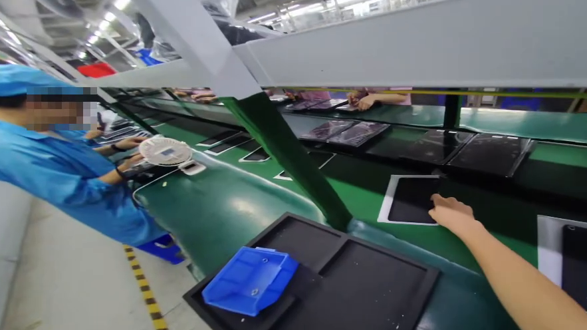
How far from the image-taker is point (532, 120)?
4.596ft

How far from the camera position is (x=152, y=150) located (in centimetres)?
119.4

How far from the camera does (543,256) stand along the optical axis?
21.8cm

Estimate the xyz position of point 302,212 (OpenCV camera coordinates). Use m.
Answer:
(0.020, 0.173, 0.608)

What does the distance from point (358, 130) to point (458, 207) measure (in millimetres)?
704

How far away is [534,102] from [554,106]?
0.567ft

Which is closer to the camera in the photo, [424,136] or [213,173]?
[424,136]

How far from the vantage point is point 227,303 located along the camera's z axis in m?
0.43

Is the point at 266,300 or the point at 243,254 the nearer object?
the point at 266,300

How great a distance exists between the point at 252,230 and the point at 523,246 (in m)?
0.67

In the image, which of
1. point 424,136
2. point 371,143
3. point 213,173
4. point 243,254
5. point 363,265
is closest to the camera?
point 363,265

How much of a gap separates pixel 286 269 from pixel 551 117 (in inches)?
102.01

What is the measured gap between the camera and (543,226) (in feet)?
0.85

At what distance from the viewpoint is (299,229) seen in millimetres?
545

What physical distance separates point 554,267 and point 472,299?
17.9 cm

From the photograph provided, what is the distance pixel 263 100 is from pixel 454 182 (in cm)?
49.4

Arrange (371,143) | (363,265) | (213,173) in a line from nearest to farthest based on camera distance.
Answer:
1. (363,265)
2. (371,143)
3. (213,173)

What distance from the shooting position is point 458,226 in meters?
0.29

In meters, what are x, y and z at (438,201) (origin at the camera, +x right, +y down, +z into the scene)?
(0.300, 0.099, 0.376)

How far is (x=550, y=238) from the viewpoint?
9.21 inches

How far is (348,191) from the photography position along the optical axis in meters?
0.64

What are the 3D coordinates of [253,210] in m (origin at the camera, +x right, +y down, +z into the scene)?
(-0.117, 0.188, 0.729)
